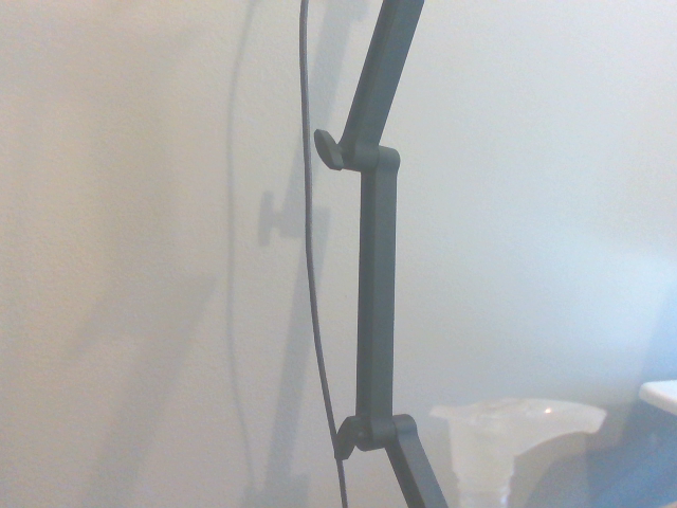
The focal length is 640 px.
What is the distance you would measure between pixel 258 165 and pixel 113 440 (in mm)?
265

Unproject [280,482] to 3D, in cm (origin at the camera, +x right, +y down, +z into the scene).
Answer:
(-5.6, 22.5, 65.7)

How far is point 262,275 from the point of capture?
0.59m

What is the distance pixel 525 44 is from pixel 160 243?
0.45 meters

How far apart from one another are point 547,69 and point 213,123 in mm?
405

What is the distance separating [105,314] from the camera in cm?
51.8

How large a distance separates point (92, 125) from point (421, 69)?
0.31 m

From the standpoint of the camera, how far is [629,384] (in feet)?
3.34

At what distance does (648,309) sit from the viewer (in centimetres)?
99.2

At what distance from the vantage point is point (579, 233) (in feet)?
2.76

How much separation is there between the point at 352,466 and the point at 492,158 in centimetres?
37.4

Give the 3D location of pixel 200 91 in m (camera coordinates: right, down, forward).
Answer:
(-0.109, -0.138, 0.519)

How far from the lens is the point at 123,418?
0.55 meters

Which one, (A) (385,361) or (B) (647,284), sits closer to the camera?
(A) (385,361)

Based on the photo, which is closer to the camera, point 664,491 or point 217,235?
point 217,235

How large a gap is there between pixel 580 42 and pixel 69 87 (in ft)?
1.85

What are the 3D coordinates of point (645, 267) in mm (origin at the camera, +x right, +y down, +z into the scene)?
(458, 8, 955)

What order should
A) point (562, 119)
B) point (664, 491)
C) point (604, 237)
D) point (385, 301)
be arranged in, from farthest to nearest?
point (664, 491) → point (604, 237) → point (562, 119) → point (385, 301)

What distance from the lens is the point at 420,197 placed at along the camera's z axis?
0.67 m

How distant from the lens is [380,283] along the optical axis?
502 millimetres

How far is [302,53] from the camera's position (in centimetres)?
45.5

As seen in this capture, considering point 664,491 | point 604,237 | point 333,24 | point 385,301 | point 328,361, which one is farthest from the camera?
point 664,491

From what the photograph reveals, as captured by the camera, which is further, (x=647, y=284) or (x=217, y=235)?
(x=647, y=284)
